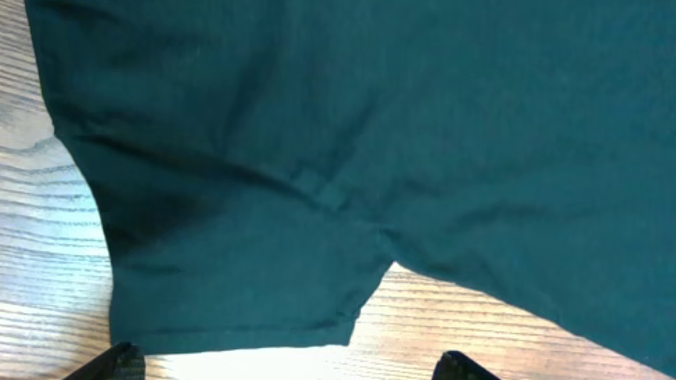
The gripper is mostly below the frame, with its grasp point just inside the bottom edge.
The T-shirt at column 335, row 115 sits 0.165 m from the gripper's fingertips.
